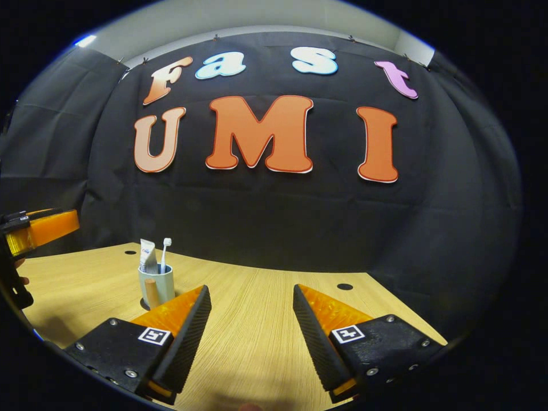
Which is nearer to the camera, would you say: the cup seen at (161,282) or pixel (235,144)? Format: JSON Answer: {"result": "cup seen at (161,282)"}
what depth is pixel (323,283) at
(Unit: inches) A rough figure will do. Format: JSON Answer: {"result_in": 20}
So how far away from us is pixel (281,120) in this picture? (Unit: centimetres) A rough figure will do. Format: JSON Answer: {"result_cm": 57}
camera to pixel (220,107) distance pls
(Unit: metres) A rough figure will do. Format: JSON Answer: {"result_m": 0.59}
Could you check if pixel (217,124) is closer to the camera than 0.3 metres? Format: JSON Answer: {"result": false}
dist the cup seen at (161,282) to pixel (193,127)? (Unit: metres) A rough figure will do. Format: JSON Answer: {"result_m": 0.63}
